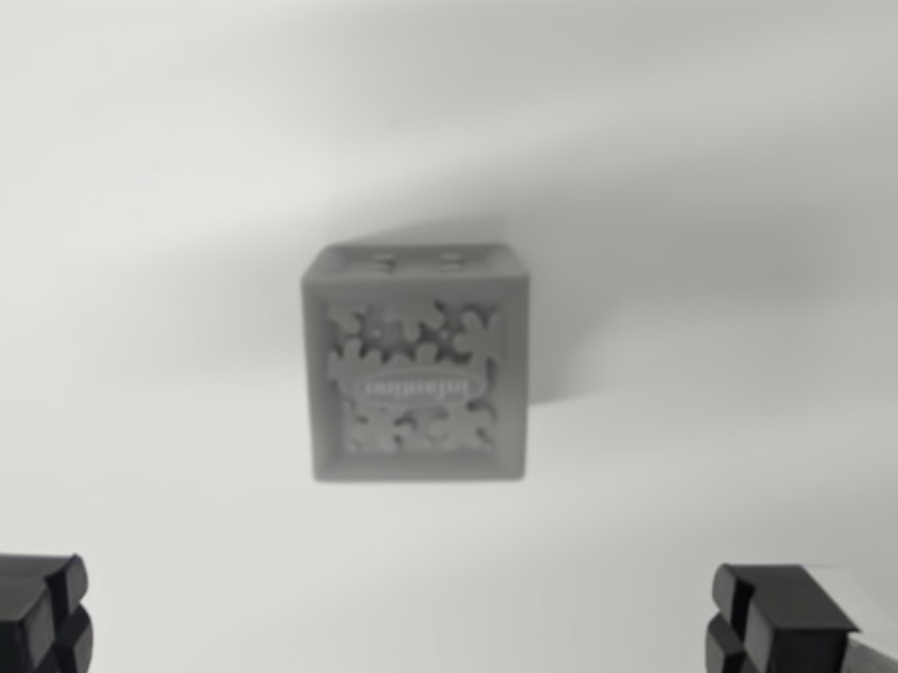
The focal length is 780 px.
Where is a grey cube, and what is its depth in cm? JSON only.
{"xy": [418, 333], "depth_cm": 19.0}
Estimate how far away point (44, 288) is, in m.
0.242
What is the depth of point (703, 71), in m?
0.221
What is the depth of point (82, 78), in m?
0.224
